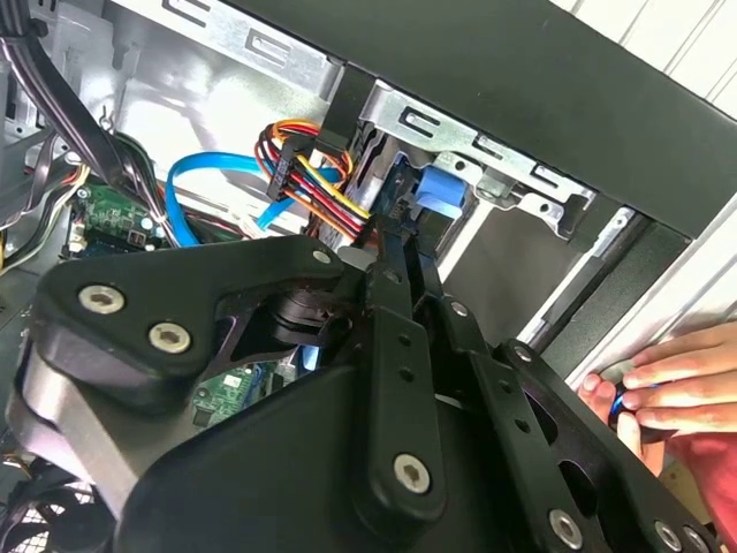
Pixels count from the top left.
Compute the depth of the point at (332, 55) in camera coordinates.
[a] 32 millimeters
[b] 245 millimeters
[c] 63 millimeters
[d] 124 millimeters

[d]

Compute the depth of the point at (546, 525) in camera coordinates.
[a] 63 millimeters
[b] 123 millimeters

[a]

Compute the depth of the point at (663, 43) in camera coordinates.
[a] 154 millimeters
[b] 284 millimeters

[b]

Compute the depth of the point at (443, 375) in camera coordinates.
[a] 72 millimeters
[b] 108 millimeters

[b]

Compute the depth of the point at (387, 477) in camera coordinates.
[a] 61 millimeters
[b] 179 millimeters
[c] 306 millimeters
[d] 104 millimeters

[a]

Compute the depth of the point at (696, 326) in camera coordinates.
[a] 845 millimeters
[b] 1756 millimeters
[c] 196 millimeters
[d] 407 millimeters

[d]

